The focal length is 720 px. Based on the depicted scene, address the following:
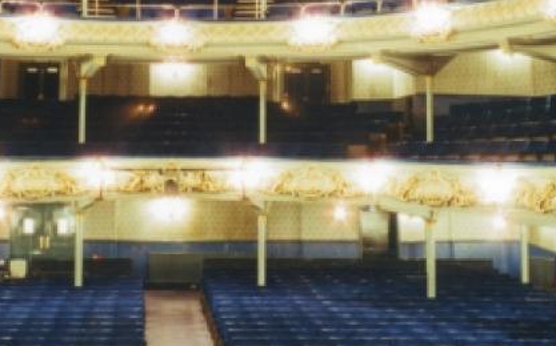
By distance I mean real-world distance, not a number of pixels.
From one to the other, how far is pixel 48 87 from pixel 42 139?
3844 mm

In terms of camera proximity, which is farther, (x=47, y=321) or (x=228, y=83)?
(x=228, y=83)

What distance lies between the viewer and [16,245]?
21.3 meters

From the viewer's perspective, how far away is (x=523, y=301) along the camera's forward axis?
16.7 metres

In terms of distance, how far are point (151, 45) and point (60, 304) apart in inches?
283

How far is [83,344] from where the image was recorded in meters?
11.8

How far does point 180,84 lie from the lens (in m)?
23.3

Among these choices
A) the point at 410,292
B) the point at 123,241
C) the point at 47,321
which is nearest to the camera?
the point at 47,321

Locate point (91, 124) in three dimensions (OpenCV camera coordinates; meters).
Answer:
(-5.44, -1.42, 20.45)

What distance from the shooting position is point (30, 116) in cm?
2032

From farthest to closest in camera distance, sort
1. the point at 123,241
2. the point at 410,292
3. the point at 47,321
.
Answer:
the point at 123,241 → the point at 410,292 → the point at 47,321

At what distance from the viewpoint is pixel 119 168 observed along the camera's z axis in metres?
18.1

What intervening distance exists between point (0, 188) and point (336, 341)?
922 cm

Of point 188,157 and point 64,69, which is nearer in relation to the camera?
point 188,157

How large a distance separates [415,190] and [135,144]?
722cm

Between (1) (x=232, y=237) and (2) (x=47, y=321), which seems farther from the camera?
(1) (x=232, y=237)

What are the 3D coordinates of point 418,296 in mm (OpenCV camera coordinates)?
(3240, 2846, 17377)

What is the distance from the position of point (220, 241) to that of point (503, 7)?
1116cm

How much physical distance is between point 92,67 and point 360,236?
391 inches

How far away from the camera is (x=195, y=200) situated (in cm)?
2272

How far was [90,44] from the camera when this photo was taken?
730 inches

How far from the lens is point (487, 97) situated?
71.3ft

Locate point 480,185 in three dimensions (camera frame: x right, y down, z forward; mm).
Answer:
(4124, 227, 15097)
